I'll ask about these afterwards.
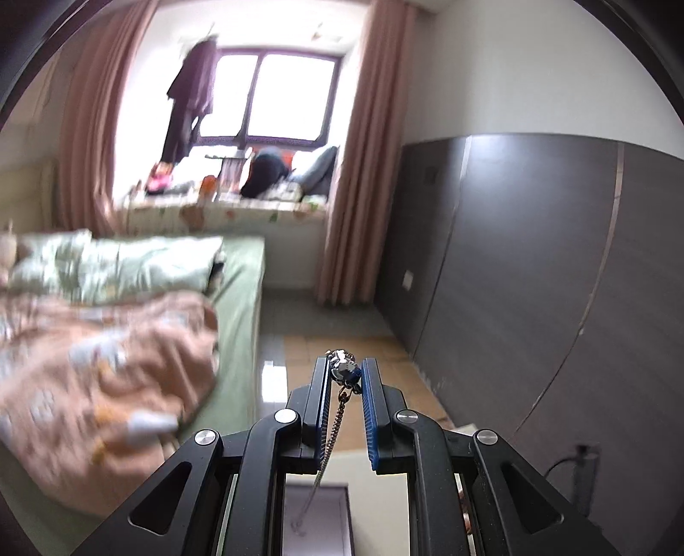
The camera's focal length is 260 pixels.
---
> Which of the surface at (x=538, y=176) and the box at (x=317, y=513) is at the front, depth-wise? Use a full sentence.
In the depth comparison of the surface at (x=538, y=176) and the box at (x=317, y=513), the closer one is the box at (x=317, y=513).
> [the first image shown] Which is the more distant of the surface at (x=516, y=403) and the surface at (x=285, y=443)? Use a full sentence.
Of the two, the surface at (x=516, y=403) and the surface at (x=285, y=443), the farther is the surface at (x=516, y=403).
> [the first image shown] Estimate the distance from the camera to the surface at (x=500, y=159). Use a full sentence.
The surface at (x=500, y=159) has a depth from the camera of 0.769 m.
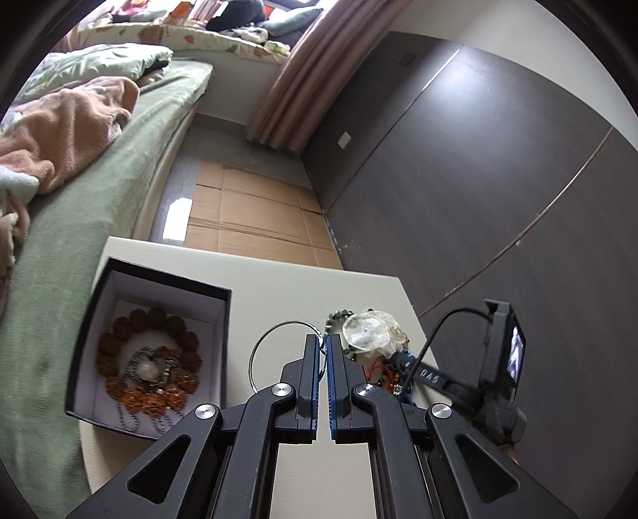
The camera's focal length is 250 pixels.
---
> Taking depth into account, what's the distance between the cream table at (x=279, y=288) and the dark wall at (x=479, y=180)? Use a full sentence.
The dark wall at (x=479, y=180) lies at a distance from the cream table at (x=279, y=288) of about 0.697 m.
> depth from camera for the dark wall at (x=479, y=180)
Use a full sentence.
Measured from the camera, the dark wall at (x=479, y=180) is 0.599 m away.
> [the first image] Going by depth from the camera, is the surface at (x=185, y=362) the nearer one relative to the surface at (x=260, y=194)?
yes
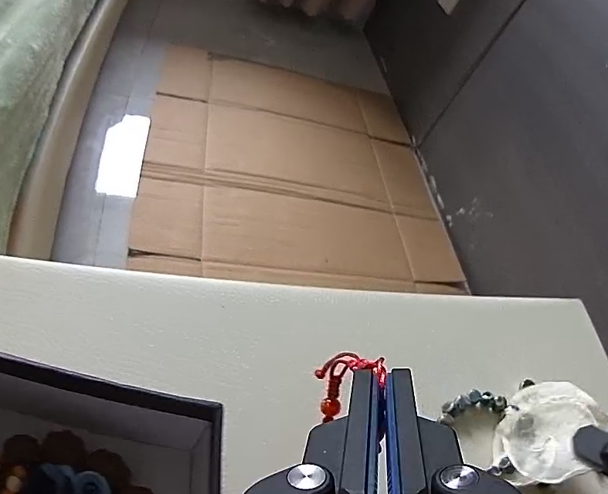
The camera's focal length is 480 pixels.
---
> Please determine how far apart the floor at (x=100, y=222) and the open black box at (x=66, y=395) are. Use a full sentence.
The segment joining the floor at (x=100, y=222) and the open black box at (x=66, y=395) has a length of 0.679 m.
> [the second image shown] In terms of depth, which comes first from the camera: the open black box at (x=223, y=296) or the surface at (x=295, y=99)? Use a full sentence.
Looking at the open black box at (x=223, y=296) and the surface at (x=295, y=99), the camera sits closer to the open black box at (x=223, y=296).
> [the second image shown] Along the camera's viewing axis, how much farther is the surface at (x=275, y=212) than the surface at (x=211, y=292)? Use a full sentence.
The distance from the camera to the surface at (x=275, y=212) minus the distance to the surface at (x=211, y=292) comes out to 0.937 m.
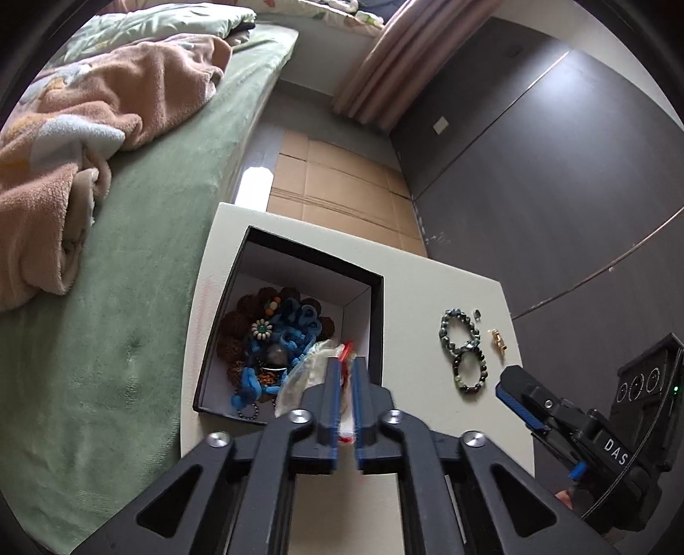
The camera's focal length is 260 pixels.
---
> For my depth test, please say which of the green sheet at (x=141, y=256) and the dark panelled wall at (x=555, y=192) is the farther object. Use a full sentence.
Between the green sheet at (x=141, y=256) and the dark panelled wall at (x=555, y=192), the more distant from the lens is the dark panelled wall.
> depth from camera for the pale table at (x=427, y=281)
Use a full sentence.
The pale table at (x=427, y=281) has a depth from the camera of 0.309 m.
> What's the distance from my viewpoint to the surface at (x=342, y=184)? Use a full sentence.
The surface at (x=342, y=184) has a depth from the camera of 1.036 m.
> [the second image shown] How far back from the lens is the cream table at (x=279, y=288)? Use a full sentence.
In camera coordinates, the cream table at (x=279, y=288) has a depth of 0.278 m.
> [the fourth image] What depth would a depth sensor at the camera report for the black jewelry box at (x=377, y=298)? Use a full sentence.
The depth of the black jewelry box at (x=377, y=298) is 0.186 m.
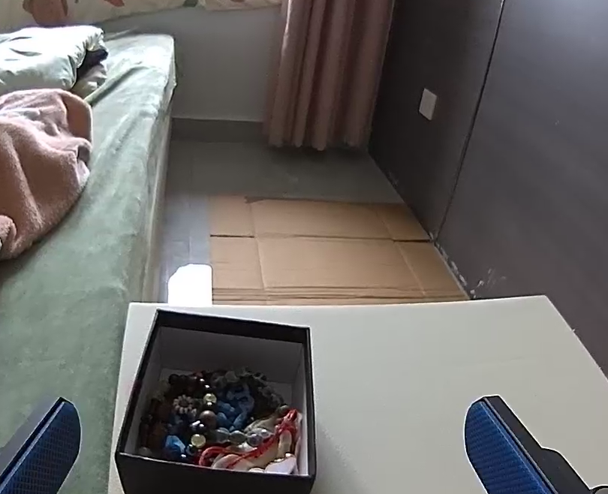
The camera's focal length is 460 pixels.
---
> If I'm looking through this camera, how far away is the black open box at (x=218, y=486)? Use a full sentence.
The range from the camera to the black open box at (x=218, y=486) is 0.212 m.
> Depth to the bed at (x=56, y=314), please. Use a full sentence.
The bed at (x=56, y=314) lies at roughly 0.343 m from the camera.
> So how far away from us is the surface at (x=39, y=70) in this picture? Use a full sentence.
The distance from the camera to the surface at (x=39, y=70) is 0.678 m.
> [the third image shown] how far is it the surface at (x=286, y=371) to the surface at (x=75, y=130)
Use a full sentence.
The 3D distance between the surface at (x=286, y=371) and the surface at (x=75, y=130) comes to 0.601 m.
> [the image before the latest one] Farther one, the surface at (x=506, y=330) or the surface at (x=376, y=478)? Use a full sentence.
Comparing the surface at (x=506, y=330) with the surface at (x=376, y=478), the object at greater depth is the surface at (x=506, y=330).
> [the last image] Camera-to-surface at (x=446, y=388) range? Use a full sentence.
Measured from the camera, the surface at (x=446, y=388) is 0.350 m away.
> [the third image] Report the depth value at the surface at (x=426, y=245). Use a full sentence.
The surface at (x=426, y=245) lies at roughly 1.003 m from the camera.
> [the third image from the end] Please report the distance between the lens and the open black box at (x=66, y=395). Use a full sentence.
The z-distance from the camera to the open black box at (x=66, y=395) is 0.140 m.
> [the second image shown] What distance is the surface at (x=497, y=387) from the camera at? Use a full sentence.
The camera's distance to the surface at (x=497, y=387) comes out to 0.136 m.
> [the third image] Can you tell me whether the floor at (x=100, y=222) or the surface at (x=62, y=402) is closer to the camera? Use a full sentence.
Looking at the floor at (x=100, y=222) and the surface at (x=62, y=402), the camera sits closer to the surface at (x=62, y=402).
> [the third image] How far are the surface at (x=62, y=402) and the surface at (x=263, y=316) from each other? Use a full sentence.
Going straight from the surface at (x=62, y=402) to the surface at (x=263, y=316) covers 0.116 m.
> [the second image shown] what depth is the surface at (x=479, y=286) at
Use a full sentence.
From the lens, the surface at (x=479, y=286) is about 0.591 m away.
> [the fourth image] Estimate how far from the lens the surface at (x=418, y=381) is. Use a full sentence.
The camera's distance to the surface at (x=418, y=381) comes out to 0.240 m.
